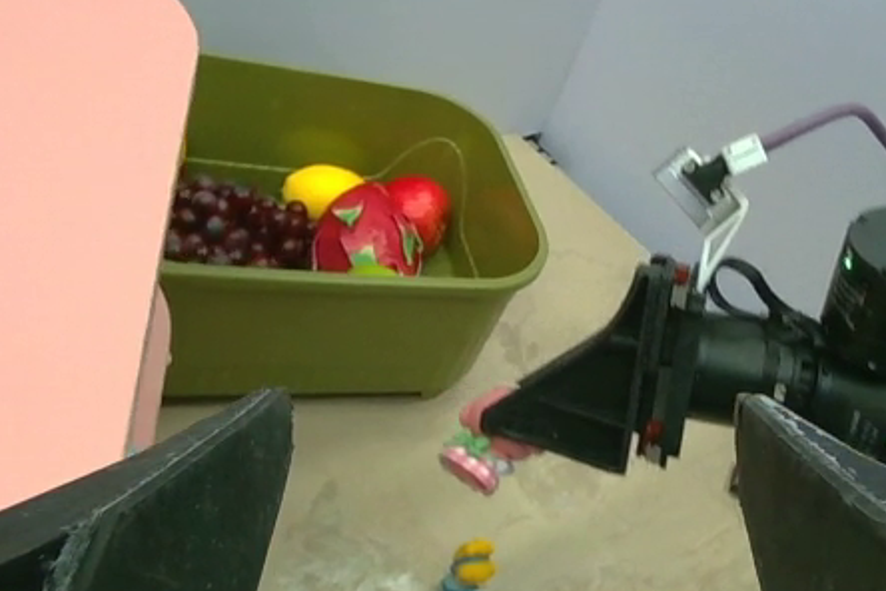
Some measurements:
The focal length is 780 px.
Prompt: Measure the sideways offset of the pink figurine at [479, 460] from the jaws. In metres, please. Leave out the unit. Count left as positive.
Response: 0.028

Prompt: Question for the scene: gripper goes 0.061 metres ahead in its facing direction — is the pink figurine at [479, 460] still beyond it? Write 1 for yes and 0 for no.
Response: 1

